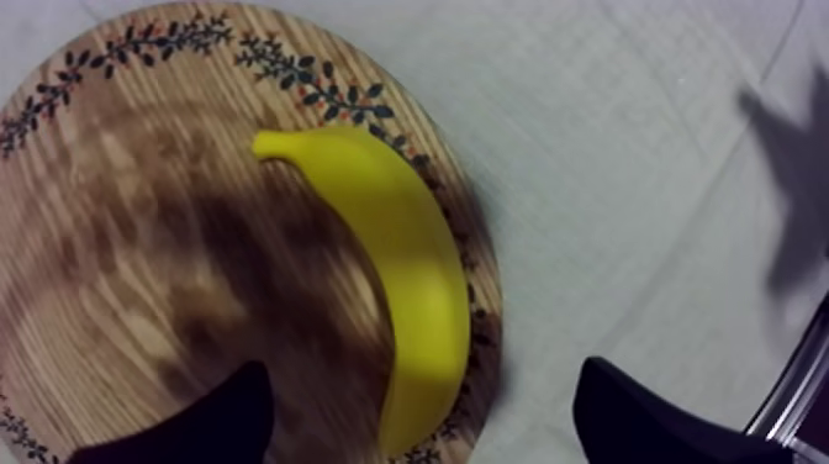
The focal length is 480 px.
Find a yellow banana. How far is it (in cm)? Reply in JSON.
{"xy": [407, 265], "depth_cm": 20.1}
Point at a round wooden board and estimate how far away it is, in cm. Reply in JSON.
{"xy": [137, 247], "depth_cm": 21.4}
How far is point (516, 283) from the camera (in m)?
0.235
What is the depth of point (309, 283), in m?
0.223
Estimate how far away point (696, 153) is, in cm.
23.6
